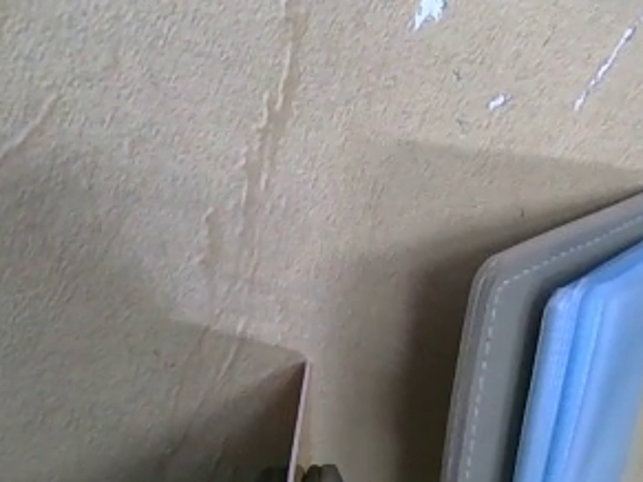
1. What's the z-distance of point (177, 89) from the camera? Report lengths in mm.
121
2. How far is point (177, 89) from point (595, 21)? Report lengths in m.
0.078
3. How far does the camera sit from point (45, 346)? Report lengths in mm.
122
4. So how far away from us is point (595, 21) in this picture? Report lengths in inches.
6.1
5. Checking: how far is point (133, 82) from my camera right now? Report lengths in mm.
118
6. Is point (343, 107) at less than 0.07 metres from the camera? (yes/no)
no
